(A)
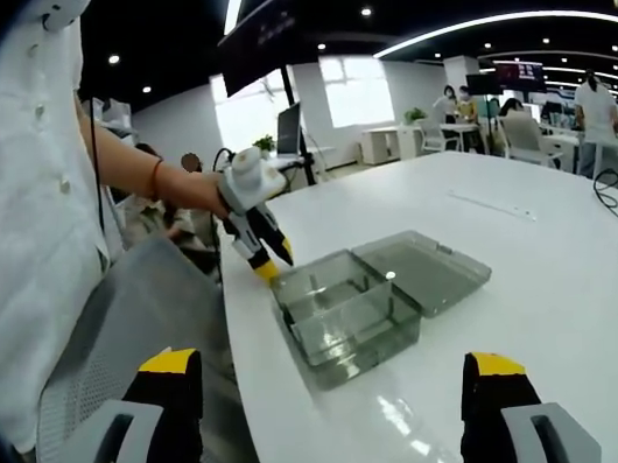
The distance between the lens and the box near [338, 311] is twenty-three centimetres.
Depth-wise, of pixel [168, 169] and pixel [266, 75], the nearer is pixel [168, 169].
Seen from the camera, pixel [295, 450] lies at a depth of fourteen centimetres.
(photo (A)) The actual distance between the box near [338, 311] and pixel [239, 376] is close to fourteen centimetres.
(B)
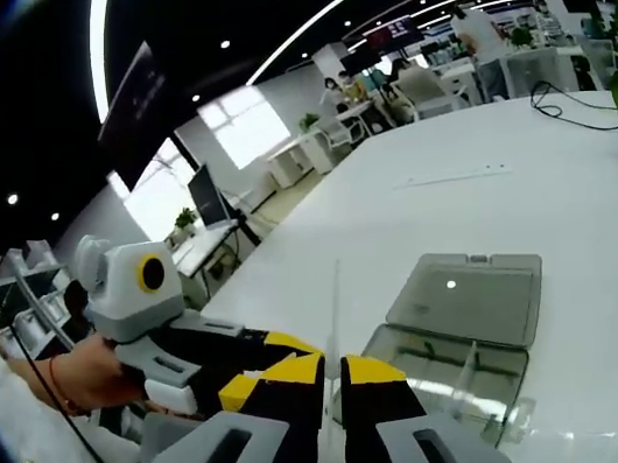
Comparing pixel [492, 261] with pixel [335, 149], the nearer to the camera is pixel [492, 261].
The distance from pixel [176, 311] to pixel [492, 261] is thirty-three centimetres.
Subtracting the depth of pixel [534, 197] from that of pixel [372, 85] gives two hundred ninety-five centimetres.
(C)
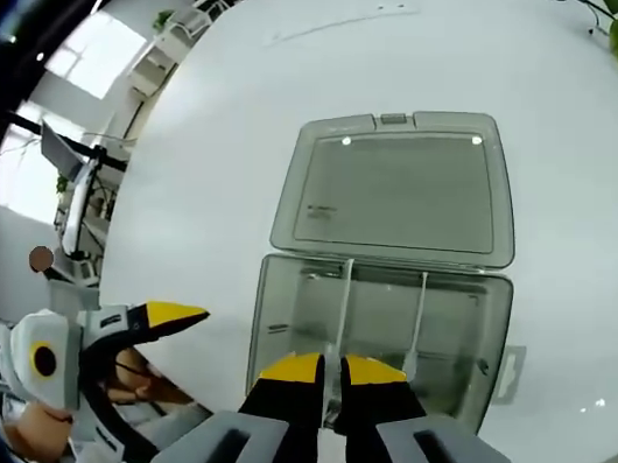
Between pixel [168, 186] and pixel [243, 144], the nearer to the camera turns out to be pixel [243, 144].
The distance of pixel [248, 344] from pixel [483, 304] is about twenty-one centimetres.
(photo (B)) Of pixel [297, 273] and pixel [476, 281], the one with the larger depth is pixel [297, 273].
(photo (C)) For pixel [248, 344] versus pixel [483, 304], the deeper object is pixel [248, 344].
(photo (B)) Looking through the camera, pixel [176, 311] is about seventeen centimetres away.
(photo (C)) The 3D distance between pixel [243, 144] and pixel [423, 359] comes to thirty centimetres.
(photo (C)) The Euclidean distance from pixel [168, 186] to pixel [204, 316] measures thirty centimetres.
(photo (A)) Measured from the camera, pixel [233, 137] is four hundred fifty-six centimetres away.
